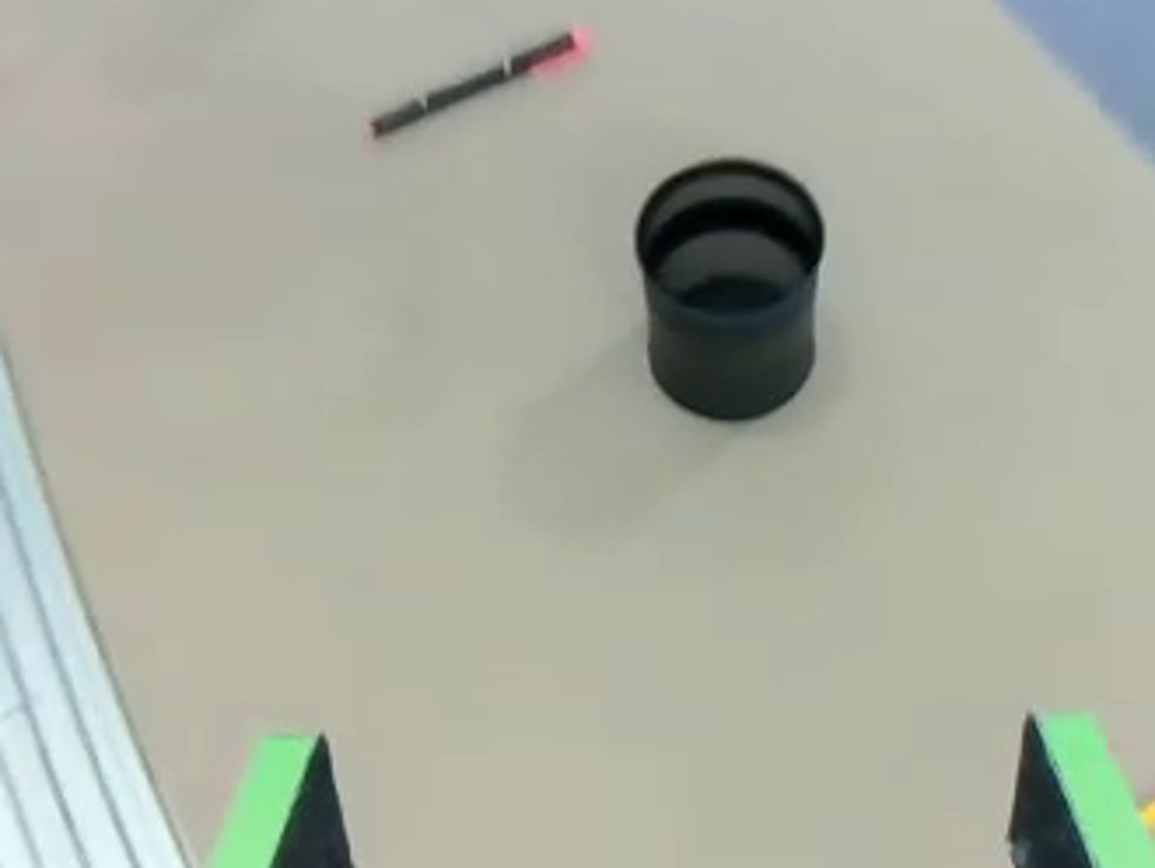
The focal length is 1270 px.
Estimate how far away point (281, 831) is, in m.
0.120
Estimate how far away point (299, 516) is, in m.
0.604
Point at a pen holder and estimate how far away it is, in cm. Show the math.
Location: (733, 232)
Opposite edges: (729, 159), (729, 418)
Apparent size = 418 - 159 = 259 px
Actual size ≈ 12.2 cm
Distance = focal length · actual size / apparent size = 1270 · 12.2 / 259 = 59.8 cm
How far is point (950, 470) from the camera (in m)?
0.592
